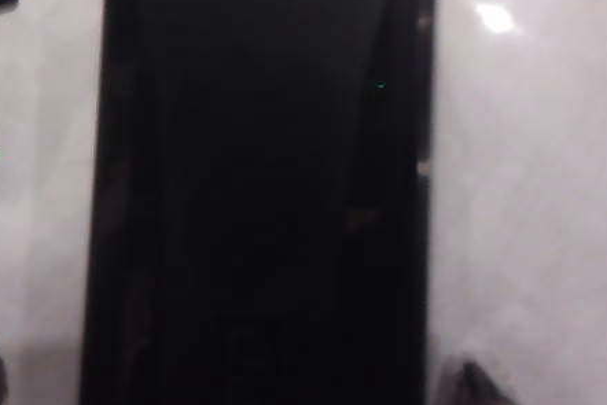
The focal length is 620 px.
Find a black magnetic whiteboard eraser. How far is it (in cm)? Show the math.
Location: (256, 207)
Edge pixels: (92, 199), (429, 208)
Span in pixels = sqrt((429 - 92)**2 + (208 - 199)**2) = 337 px
True span ~ 6.0 cm
Distance = focal length * true span / span in pixels = 620 * 6.0 / 337 = 11.0 cm
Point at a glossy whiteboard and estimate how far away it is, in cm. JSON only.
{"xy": [578, 180], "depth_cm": 10.7}
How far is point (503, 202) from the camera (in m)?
0.109
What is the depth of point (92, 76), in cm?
12.6
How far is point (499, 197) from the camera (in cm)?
11.0
